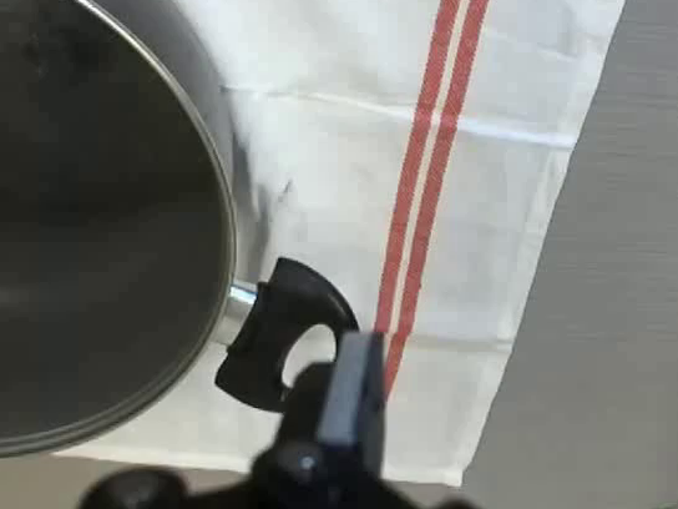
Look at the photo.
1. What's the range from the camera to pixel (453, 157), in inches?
19.7 in.
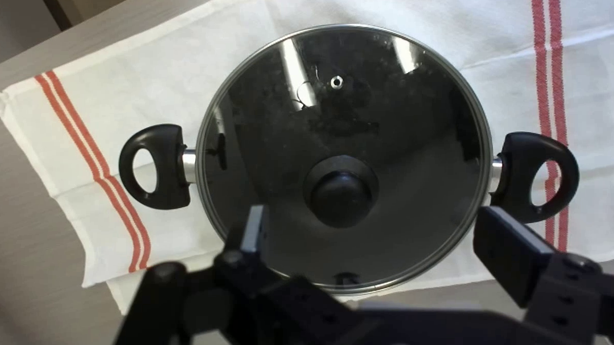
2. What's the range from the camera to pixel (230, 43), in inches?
15.4 in.
